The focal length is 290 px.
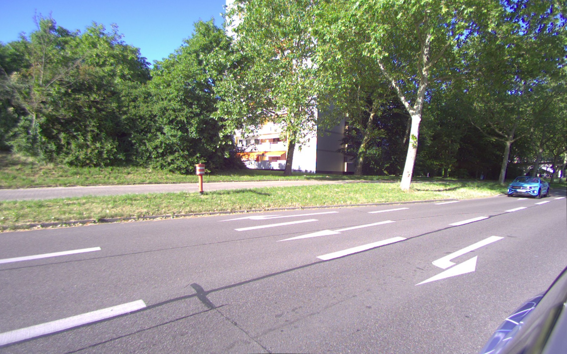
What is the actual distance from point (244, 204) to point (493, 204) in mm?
12403

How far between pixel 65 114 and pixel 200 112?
7782 millimetres

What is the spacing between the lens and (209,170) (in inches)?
742

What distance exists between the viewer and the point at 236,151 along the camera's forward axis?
77.3 feet

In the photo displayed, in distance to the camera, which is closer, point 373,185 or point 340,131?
point 373,185

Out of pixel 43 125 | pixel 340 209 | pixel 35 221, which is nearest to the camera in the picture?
pixel 35 221

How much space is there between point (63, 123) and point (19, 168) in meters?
3.29

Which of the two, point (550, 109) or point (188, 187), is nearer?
point (188, 187)

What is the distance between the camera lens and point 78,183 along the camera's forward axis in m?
13.7

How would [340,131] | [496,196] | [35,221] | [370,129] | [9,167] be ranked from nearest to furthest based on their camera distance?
[35,221], [9,167], [496,196], [370,129], [340,131]

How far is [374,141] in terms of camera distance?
127 ft

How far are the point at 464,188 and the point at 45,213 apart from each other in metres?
25.6

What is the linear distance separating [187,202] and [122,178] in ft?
23.0

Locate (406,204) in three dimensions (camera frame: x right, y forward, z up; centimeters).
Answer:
(592, 1372, -141)

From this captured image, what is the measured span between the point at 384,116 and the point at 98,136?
3291cm

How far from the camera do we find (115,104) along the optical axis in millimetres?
17416

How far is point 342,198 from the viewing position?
541 inches

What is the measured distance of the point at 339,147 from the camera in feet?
147

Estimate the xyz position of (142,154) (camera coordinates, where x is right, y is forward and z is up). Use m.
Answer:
(-8.51, 18.18, 1.12)

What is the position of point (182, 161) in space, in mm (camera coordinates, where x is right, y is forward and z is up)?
(-6152, 18498, 716)

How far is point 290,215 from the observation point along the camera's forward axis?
10.0 meters

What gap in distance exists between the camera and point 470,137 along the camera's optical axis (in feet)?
144

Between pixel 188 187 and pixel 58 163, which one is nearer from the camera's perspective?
pixel 188 187
